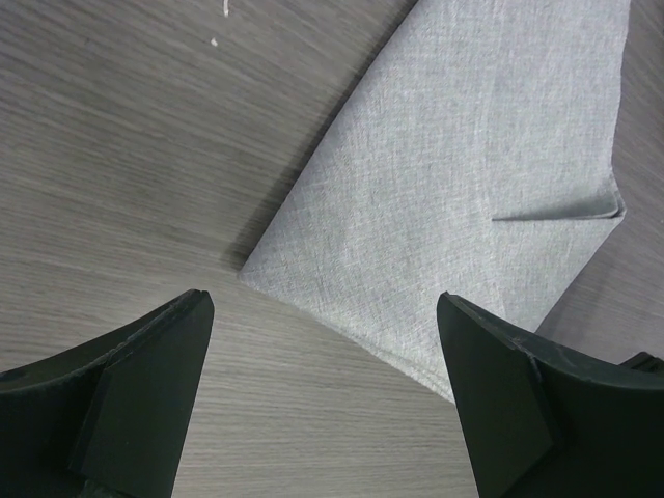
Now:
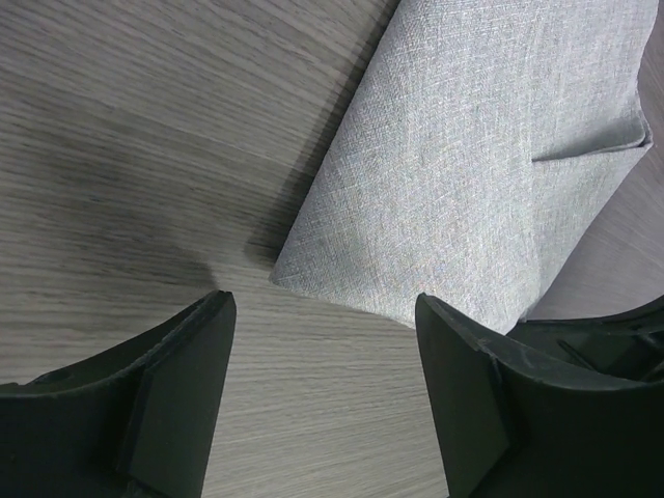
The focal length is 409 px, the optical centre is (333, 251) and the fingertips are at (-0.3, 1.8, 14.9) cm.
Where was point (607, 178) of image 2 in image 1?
[576, 244]
